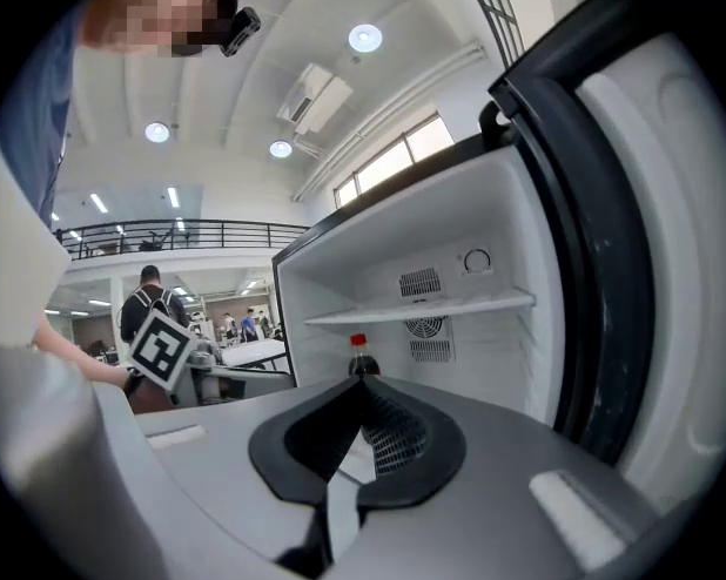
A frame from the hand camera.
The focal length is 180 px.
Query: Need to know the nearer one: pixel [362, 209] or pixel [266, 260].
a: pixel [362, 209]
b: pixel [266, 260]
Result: a
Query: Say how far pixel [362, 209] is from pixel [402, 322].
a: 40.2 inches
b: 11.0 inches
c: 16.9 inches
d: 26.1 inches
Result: b
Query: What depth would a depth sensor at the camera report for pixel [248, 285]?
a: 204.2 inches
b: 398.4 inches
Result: a
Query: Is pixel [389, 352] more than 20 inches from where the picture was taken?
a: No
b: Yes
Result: a
